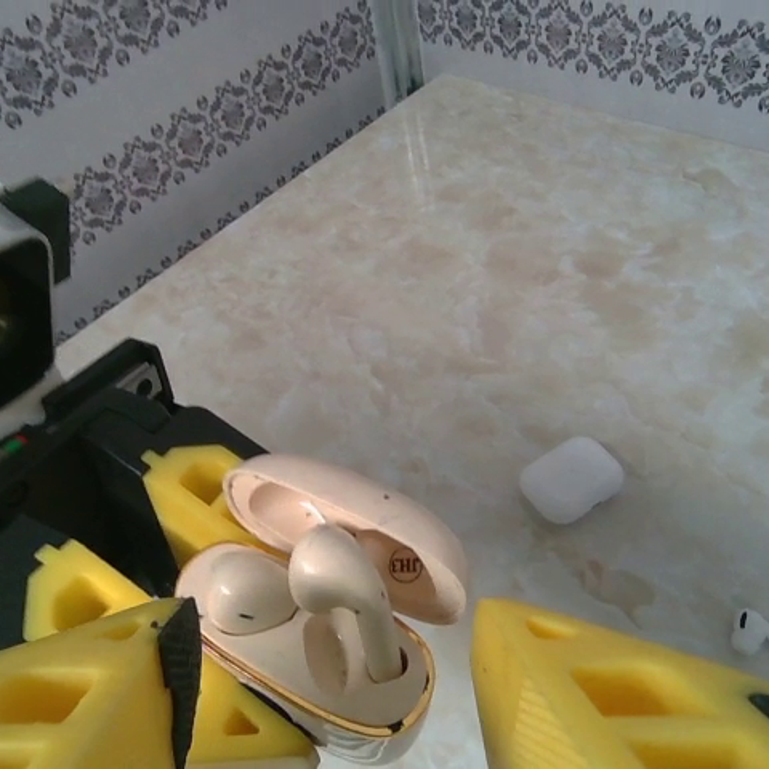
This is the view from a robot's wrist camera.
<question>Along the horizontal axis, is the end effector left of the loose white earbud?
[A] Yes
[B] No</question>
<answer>A</answer>
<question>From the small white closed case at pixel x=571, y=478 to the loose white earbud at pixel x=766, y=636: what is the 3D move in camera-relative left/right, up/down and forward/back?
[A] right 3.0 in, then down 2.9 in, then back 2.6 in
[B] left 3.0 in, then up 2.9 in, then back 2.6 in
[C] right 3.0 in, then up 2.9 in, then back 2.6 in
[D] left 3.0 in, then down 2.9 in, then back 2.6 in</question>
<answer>A</answer>
